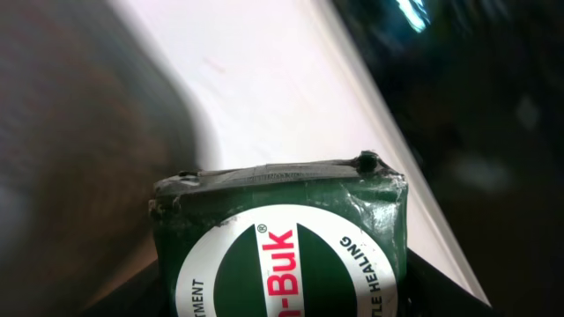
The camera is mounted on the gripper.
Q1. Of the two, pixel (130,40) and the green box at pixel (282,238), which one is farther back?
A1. pixel (130,40)

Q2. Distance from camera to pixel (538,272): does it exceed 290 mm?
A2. yes

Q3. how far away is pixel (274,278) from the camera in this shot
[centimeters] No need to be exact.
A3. 7 cm

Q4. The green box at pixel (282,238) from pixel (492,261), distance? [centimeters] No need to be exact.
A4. 75 cm

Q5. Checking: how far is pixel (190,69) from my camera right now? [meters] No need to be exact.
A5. 0.50 m

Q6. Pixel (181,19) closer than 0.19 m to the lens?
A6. no

